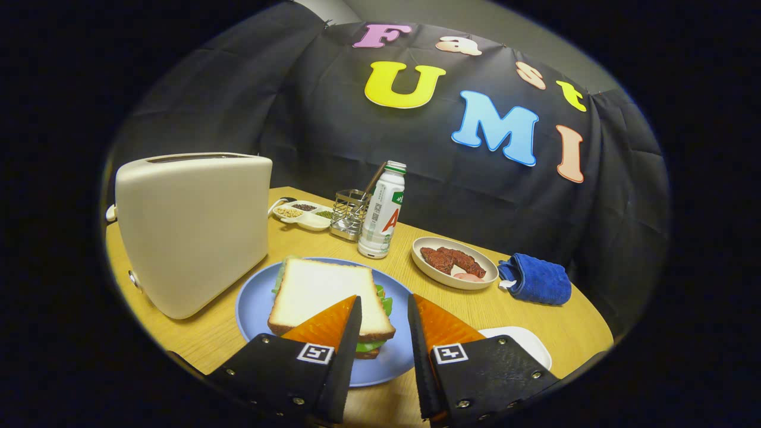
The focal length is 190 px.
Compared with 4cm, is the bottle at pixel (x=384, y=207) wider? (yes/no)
yes
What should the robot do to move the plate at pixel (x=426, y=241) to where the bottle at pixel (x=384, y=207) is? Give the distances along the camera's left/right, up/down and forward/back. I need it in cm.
left by 10.4, up by 8.6, back by 14.0
